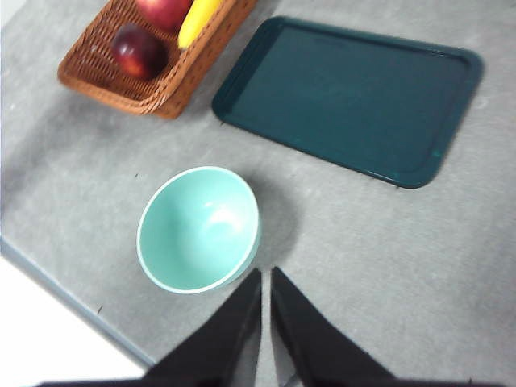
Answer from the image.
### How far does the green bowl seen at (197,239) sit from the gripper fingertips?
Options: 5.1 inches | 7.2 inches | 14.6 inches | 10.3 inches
10.3 inches

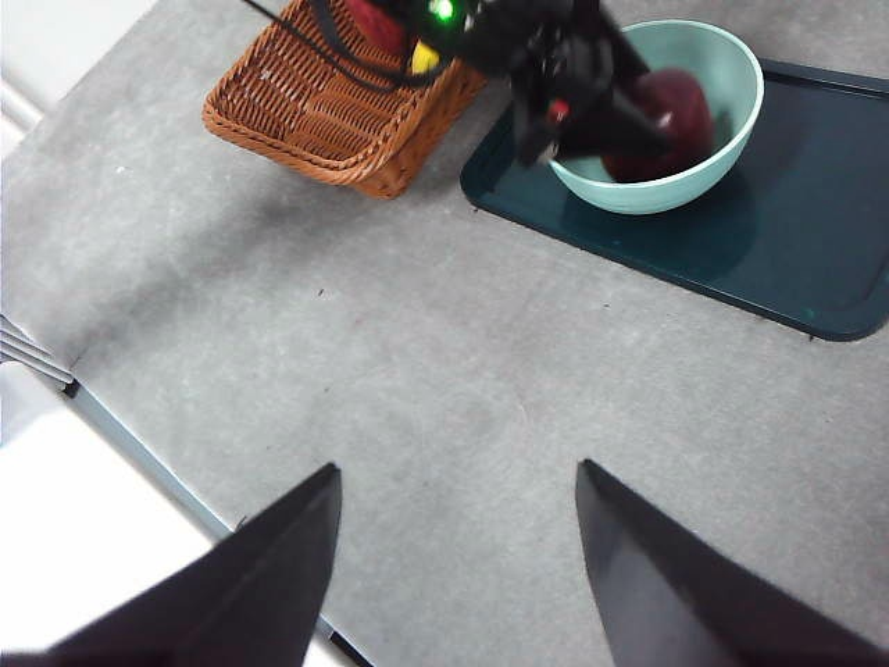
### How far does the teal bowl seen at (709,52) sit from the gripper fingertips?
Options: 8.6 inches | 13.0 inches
13.0 inches

